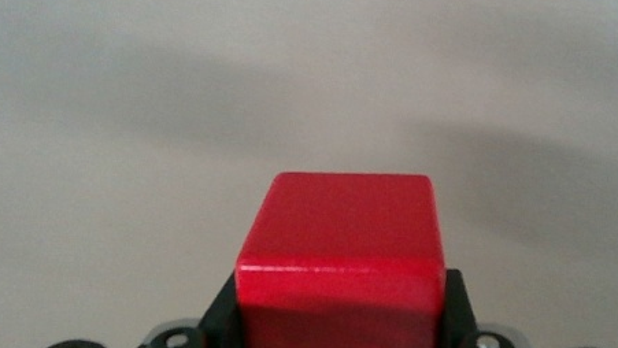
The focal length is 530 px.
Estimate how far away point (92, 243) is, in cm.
34.6
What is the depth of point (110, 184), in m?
0.333
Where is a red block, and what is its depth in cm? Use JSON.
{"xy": [337, 296], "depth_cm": 12.3}
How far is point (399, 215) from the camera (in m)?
0.143
